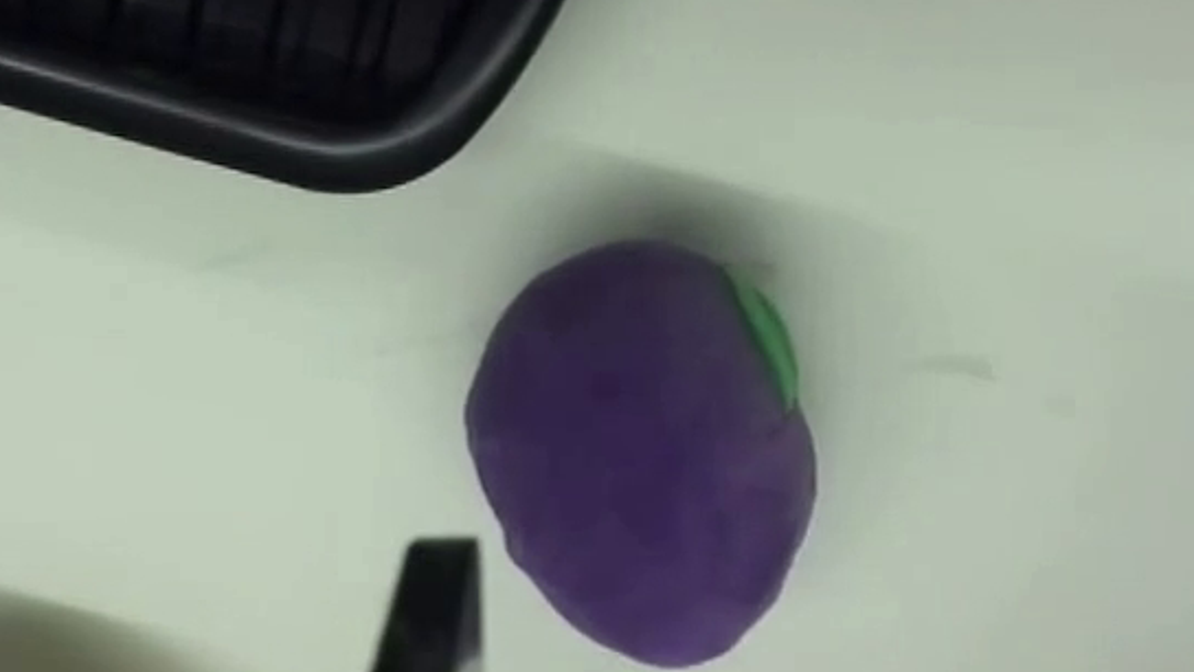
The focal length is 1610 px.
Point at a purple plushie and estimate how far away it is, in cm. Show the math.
Position in the image: (639, 455)
Edge pixels: (599, 247), (688, 665)
Size in pixels = sqrt((688 - 599)**2 + (665 - 247)**2) = 427 px
True size ~ 8.6 cm
Depth = focal length * true size / size in pixels = 1610 * 8.6 / 427 = 32.4 cm
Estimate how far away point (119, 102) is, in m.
0.33
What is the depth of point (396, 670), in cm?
12.9
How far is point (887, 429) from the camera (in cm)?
36.0
